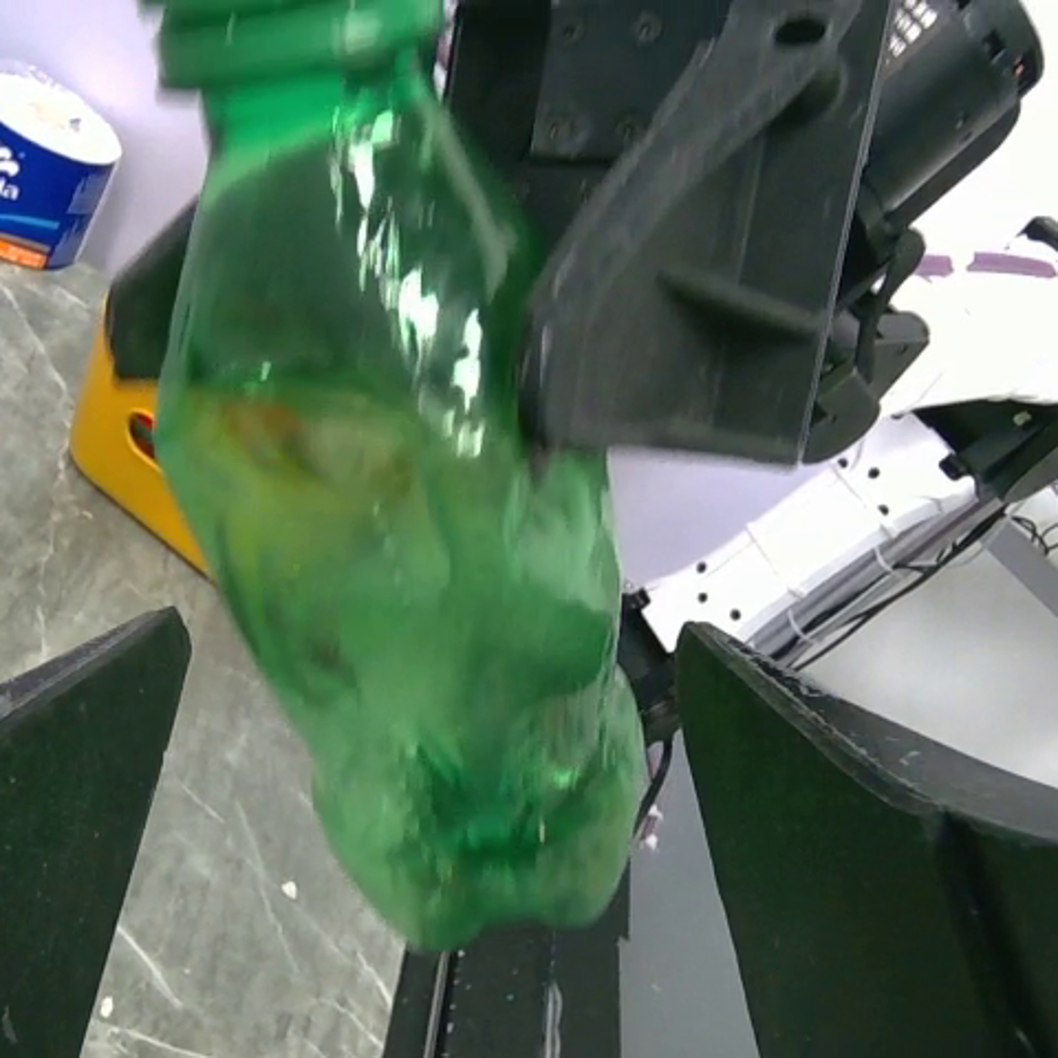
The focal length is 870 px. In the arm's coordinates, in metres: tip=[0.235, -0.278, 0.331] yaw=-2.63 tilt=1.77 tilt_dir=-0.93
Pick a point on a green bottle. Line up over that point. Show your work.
Green bottle: pixel (415, 571)
Going straight down, the gripper lands at: (425, 637)
Offset right in the picture ≈ -0.020 m
Offset up in the picture ≈ -0.030 m, after correcting for the viewing angle (in raw pixels, the point is above the landing spot)
Picture right, in the arm's axes = (cos(yaw), sin(yaw)) = (cos(-2.63), sin(-2.63)) = (-0.872, -0.490)
Picture up, in the arm's axes = (-sin(yaw), cos(yaw)) = (0.490, -0.872)
Move = offset right * picture right + offset up * picture up = -0.020 * (-0.872, -0.490) + (-0.030) * (0.490, -0.872) = (0.003, 0.036) m
Goal = tip + move = (0.235, -0.278) + (0.003, 0.036) = (0.238, -0.242) m
Length of the move = sqrt(0.003^2 + 0.036^2) = 0.036 m
Lined up before the move (within 0.02 m)? 0.036 >= 0.02, so no
